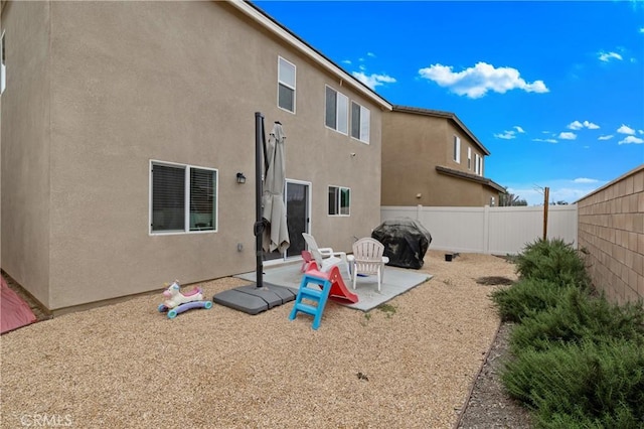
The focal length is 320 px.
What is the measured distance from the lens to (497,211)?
39.0 feet

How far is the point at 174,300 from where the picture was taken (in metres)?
4.70

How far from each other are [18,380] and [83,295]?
79.7 inches

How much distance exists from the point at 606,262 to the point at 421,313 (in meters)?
2.92

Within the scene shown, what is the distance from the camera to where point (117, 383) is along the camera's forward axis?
9.54ft

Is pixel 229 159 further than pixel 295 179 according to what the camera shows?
No

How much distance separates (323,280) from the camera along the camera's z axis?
15.3 feet

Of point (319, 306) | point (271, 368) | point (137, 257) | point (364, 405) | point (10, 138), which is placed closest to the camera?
point (364, 405)

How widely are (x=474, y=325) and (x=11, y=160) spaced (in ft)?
30.4

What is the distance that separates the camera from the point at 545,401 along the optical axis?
7.22 ft

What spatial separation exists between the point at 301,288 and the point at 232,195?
3188mm

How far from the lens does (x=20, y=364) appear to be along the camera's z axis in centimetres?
325

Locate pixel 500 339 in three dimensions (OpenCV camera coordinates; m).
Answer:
(2.34, 1.64, 4.16)

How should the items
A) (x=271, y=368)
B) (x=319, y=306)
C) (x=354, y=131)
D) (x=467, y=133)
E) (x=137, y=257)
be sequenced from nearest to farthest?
(x=271, y=368), (x=319, y=306), (x=137, y=257), (x=354, y=131), (x=467, y=133)

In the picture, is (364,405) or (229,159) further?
(229,159)

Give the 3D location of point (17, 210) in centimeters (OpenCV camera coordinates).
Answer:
(-586, -7, 612)

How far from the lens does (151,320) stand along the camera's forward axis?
4.46m

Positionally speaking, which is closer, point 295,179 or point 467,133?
point 295,179

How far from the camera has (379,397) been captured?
2.80 metres

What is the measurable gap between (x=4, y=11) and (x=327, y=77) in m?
7.76

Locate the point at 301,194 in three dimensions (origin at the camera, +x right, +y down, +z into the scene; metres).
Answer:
(-0.58, -0.55, 8.97)

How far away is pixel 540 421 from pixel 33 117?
751cm

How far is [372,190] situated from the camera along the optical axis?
40.9 feet
